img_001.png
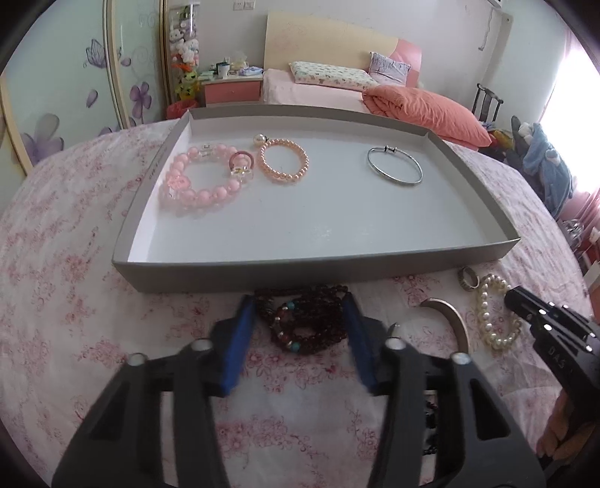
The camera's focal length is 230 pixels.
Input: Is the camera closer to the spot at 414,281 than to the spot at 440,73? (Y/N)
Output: Y
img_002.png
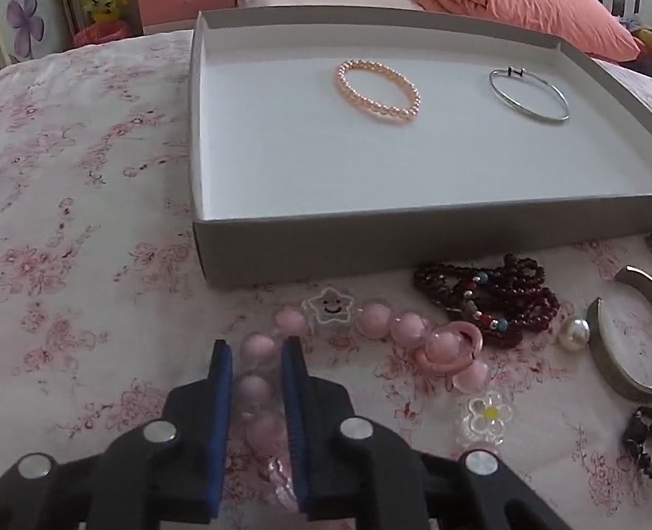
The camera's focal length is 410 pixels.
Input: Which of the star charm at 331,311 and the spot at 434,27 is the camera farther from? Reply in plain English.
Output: Farther: the spot at 434,27
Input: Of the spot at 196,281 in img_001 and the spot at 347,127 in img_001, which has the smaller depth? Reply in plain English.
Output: The spot at 196,281 in img_001 is closest.
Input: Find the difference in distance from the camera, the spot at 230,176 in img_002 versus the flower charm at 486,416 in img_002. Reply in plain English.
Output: That's about 5.4 cm.
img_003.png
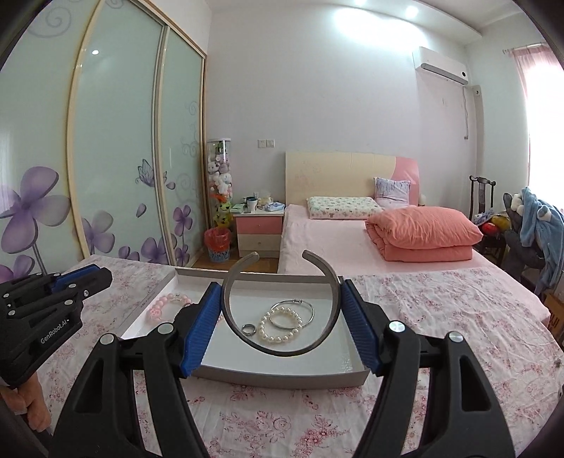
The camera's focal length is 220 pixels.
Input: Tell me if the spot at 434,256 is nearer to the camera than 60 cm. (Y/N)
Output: N
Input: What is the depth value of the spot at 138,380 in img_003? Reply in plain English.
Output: Around 17.9 cm.
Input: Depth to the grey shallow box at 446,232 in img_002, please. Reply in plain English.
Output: 14.1 cm.
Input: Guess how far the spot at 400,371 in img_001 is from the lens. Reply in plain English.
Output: 6.1 cm.
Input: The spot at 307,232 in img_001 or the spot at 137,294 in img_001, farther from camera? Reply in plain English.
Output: It would be the spot at 307,232 in img_001.
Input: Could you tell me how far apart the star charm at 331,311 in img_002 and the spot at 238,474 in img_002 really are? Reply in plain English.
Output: Straight line: 6.4 cm.
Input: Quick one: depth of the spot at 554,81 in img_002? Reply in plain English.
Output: The spot at 554,81 in img_002 sits about 29.8 cm away.
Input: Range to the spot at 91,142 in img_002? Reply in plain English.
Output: Estimated at 19.3 cm.
